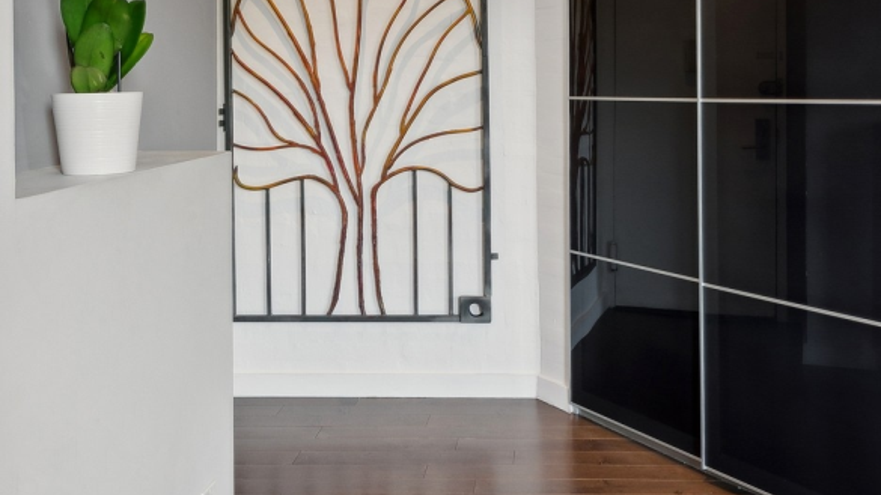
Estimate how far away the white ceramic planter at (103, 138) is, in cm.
152.6
